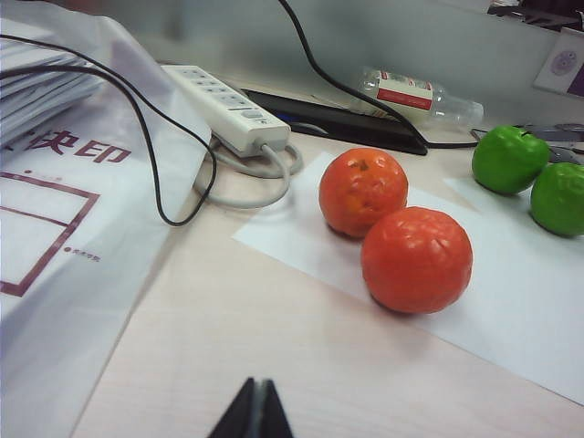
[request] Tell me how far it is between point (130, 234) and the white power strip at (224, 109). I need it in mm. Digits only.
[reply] 200
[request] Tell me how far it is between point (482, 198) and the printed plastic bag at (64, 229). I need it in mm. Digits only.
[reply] 432
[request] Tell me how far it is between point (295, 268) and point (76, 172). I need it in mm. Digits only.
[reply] 178
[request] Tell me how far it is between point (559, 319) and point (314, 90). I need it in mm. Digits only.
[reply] 472
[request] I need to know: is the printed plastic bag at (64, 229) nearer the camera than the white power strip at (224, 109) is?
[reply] yes
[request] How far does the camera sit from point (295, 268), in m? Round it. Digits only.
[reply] 0.32
